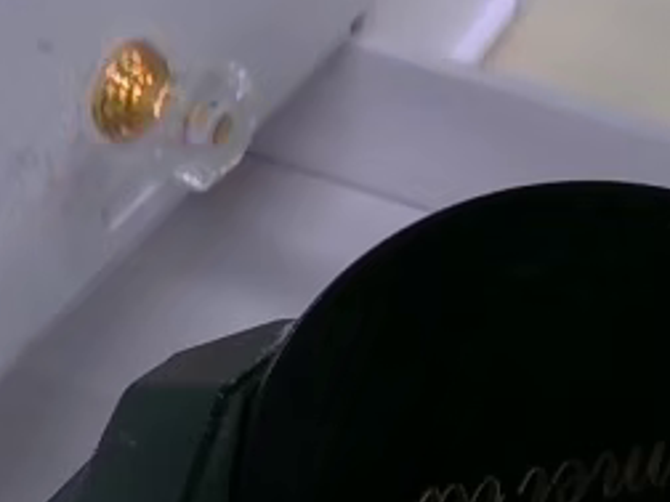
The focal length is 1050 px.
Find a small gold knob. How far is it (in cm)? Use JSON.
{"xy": [131, 86], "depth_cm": 14.5}
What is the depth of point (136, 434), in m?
0.07
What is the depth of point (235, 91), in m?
0.17
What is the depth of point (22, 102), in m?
0.13
